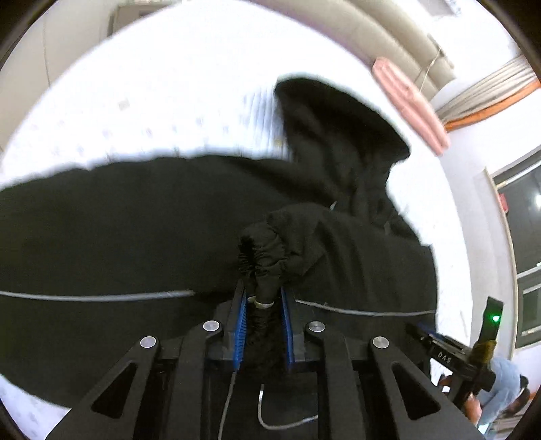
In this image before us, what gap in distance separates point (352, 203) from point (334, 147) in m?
0.081

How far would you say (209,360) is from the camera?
62 millimetres

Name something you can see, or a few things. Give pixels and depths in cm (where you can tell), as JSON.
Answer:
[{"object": "blue sleeve", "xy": [500, 382]}, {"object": "window", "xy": [521, 202]}, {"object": "folded pink blanket", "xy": [409, 98], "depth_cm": 74.8}, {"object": "black hooded coat", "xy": [135, 220], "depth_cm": 13.5}, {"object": "padded headboard", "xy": [355, 30]}]

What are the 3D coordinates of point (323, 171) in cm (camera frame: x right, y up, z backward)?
(6.7, 6.9, -23.2)

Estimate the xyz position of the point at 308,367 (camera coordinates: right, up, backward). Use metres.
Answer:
(0.015, -0.050, -0.063)

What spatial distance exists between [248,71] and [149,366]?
432 mm

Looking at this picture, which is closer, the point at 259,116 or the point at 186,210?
the point at 186,210

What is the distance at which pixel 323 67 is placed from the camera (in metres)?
0.519

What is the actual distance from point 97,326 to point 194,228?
0.358 ft

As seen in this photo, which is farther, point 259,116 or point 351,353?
point 259,116

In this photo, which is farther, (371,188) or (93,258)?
(371,188)

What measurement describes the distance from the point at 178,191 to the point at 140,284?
0.261ft

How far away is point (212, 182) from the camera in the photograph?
177 millimetres

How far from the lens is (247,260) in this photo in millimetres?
116

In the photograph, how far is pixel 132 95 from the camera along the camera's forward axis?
0.190 meters

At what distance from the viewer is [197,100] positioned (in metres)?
0.234

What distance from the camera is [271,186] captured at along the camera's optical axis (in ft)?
0.667

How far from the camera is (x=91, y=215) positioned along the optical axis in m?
0.119
